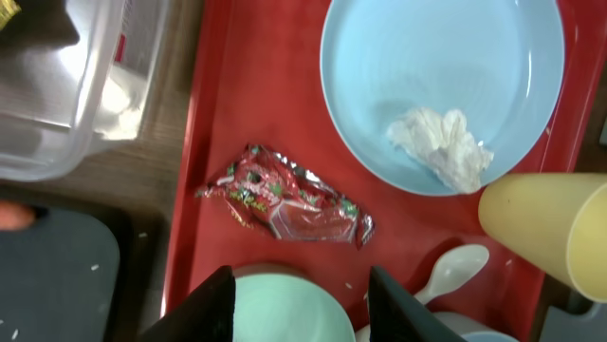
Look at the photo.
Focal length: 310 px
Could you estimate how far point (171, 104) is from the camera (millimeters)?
Its depth is about 212 mm.
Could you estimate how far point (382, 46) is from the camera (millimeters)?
Its depth is about 223 mm.
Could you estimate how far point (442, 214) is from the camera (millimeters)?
Its depth is about 249 mm.
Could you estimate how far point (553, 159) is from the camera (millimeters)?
Its depth is about 254 mm.
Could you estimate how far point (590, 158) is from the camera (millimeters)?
Its depth is about 268 mm.
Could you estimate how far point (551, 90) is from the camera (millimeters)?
Its depth is about 230 mm.
